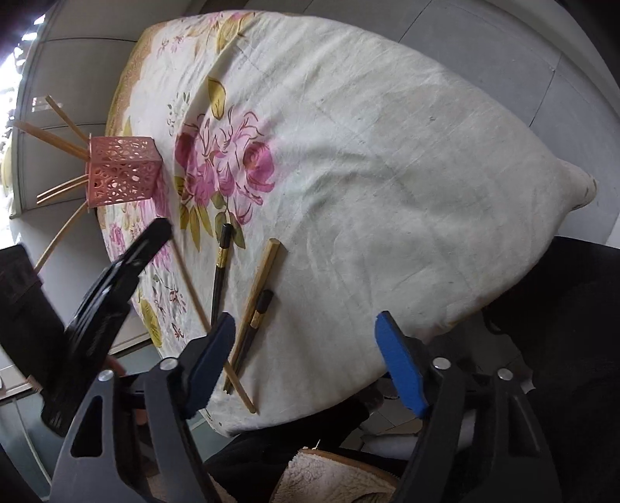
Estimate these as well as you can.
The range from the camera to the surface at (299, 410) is 19.8 cm.
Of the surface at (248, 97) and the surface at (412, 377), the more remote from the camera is the surface at (248, 97).
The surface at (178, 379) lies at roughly 6.9 cm from the camera.
